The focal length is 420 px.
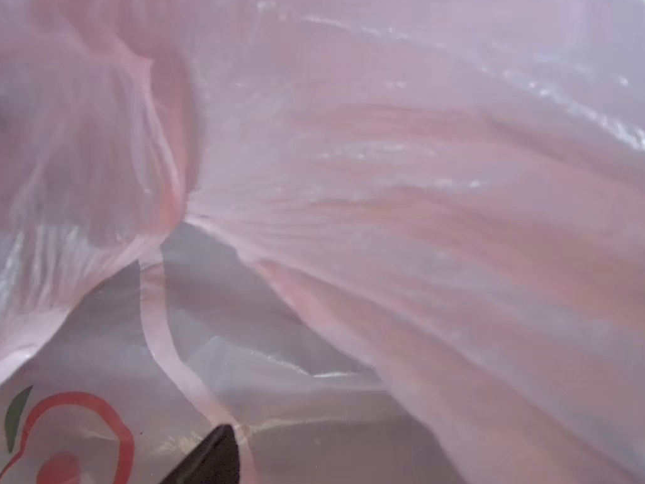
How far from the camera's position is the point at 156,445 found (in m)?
0.20

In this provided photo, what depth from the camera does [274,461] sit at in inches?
7.34

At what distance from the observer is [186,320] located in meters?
0.20

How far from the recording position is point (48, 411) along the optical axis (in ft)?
0.67

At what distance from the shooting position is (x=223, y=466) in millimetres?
98
